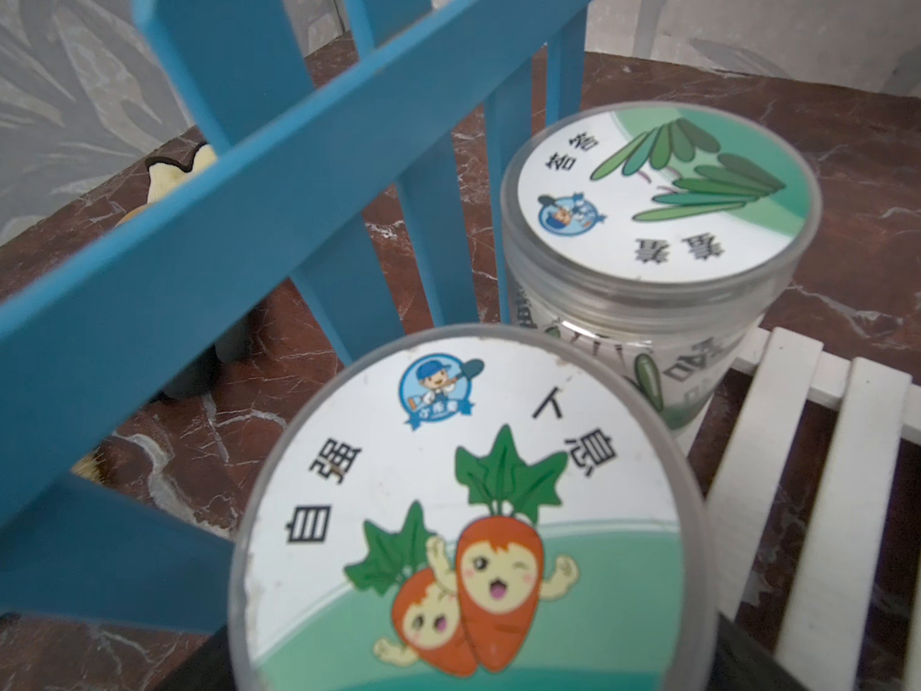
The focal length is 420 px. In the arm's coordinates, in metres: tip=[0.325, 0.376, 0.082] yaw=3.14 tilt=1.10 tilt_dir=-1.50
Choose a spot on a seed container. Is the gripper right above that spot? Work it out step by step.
Seed container: at (461, 532)
Spot straight below the gripper: (479, 610)
Offset right in the image ≈ 0.002 m
Offset up in the image ≈ 0.006 m
Image right, in the arm's axes = (cos(yaw), sin(yaw)) = (cos(3.14), sin(3.14)) = (-1.000, 0.002)
Image up, in the arm's axes = (-sin(yaw), cos(yaw)) = (-0.002, -1.000)
Move = offset right × image right + offset up × image up = 0.002 × (-1.000, 0.002) + 0.006 × (-0.002, -1.000) = (-0.002, -0.006) m
New position = tip + move = (0.325, 0.376) + (-0.002, -0.006) = (0.323, 0.370) m
Distance to move = √((-0.002)² + (-0.006)²) = 0.006 m
Lined up (within 0.02 m)? 0.006 < 0.02, so yes
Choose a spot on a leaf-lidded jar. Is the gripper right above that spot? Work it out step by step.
Leaf-lidded jar: at (660, 192)
Spot straight below the gripper: (479, 610)
Offset right in the image ≈ 0.055 m
Offset up in the image ≈ 0.090 m
Image right, in the arm's axes = (cos(yaw), sin(yaw)) = (cos(3.14), sin(3.14)) = (-1.000, 0.002)
Image up, in the arm's axes = (-sin(yaw), cos(yaw)) = (-0.002, -1.000)
Move = offset right × image right + offset up × image up = 0.055 × (-1.000, 0.002) + 0.090 × (-0.002, -1.000) = (-0.055, -0.090) m
New position = tip + move = (0.325, 0.376) + (-0.055, -0.090) = (0.270, 0.286) m
Distance to move = √((-0.055)² + (-0.090)²) = 0.105 m
Lined up (within 0.02 m)? 0.105 ≥ 0.02, so no
